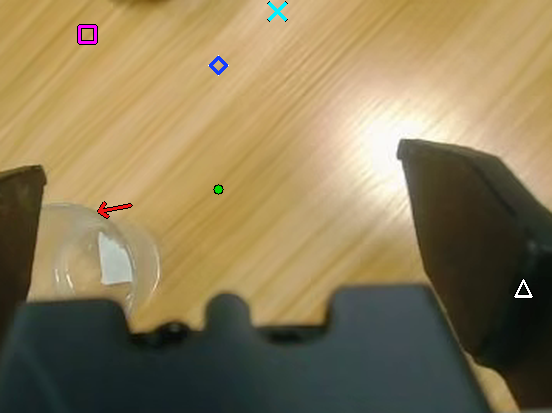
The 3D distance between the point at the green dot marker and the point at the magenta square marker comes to 133 mm.
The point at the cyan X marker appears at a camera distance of 297 mm.
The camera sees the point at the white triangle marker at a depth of 82 mm.
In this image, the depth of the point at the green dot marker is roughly 290 mm.
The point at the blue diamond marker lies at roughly 292 mm from the camera.
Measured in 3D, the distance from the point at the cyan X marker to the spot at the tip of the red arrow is 172 mm.
